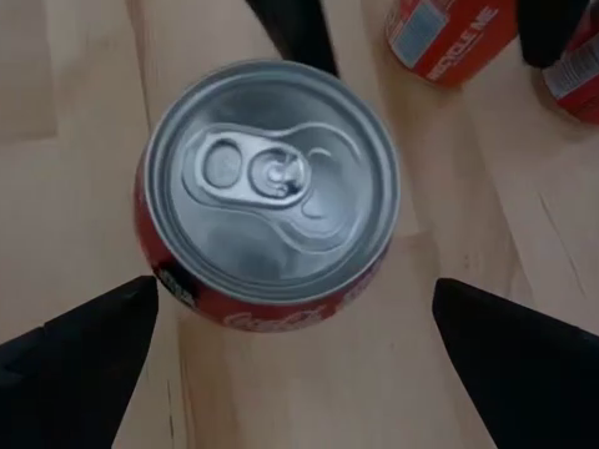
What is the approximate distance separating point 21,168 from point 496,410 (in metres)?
0.220

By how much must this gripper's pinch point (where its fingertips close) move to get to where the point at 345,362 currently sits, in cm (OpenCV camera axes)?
(2.2, 4.8, 9.0)

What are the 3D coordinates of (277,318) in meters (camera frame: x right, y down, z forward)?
(-0.005, 0.020, 0.084)

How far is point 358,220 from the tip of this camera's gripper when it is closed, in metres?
0.034

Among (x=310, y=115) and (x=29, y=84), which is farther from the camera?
(x=29, y=84)

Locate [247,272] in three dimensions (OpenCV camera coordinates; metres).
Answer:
(-0.010, 0.010, 0.080)

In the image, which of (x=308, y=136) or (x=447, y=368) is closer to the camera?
(x=308, y=136)

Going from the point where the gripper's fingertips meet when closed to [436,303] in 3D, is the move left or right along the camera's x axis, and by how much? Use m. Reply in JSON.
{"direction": "right", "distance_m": 0.036}

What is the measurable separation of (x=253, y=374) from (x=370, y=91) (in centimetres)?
16.9

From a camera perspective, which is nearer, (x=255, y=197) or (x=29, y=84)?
(x=255, y=197)

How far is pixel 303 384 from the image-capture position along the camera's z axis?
0.193 meters

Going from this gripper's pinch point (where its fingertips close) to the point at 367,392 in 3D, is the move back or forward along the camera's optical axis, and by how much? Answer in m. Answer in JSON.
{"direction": "forward", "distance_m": 0.088}

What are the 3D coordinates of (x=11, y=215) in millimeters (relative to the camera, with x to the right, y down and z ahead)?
(-142, -5, 186)

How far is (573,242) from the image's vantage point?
0.787 feet

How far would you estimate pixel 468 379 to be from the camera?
0.097m

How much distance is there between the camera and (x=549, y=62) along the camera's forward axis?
0.446ft

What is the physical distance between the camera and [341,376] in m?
0.198

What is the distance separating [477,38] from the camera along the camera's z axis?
8.03 inches

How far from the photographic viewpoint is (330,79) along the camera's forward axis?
0.295 feet

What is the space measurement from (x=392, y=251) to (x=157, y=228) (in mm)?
160

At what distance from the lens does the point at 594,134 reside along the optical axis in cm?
26.1

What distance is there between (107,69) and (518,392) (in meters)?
0.231

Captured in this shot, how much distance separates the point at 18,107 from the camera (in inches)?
7.84

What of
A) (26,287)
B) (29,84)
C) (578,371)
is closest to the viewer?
(578,371)

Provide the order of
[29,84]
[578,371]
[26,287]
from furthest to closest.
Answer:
1. [29,84]
2. [26,287]
3. [578,371]

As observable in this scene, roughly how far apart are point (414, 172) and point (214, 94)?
0.169m

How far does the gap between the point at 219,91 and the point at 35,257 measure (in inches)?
6.07
